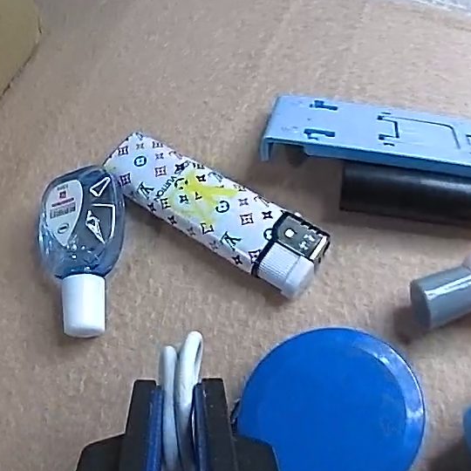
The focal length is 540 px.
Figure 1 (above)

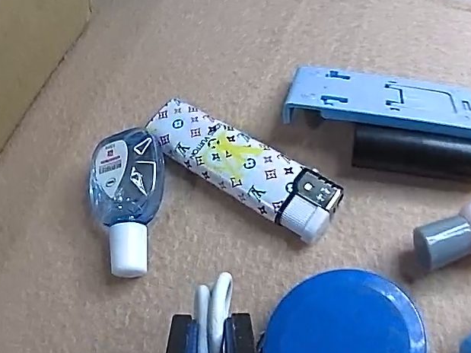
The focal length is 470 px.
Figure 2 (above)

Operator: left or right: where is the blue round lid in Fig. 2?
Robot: right
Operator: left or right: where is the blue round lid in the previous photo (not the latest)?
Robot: right
